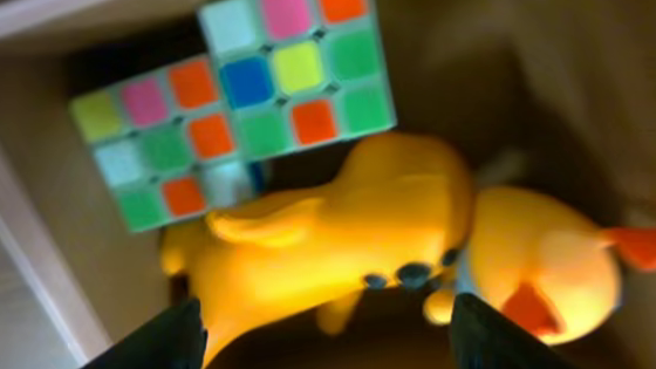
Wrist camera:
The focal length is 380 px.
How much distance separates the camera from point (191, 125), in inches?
5.5 in
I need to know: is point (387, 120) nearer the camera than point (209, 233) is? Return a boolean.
true
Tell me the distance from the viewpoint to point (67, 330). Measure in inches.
4.7 in
